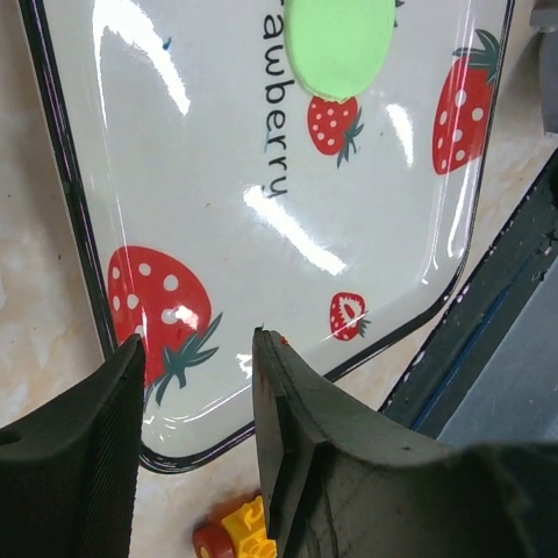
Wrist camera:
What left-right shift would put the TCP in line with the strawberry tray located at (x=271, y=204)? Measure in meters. Right by 0.031 m
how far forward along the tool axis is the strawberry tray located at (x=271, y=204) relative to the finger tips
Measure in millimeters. ~101 mm
